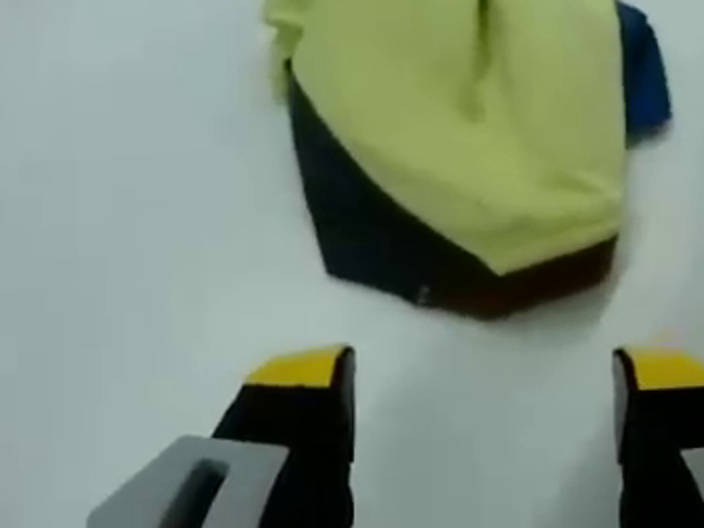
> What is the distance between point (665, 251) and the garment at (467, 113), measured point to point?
It's about 11.6 cm.
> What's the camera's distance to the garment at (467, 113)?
Approximately 15.2 cm.
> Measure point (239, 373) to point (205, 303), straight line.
Close to 3.6 cm.
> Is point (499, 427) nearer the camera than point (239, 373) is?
yes
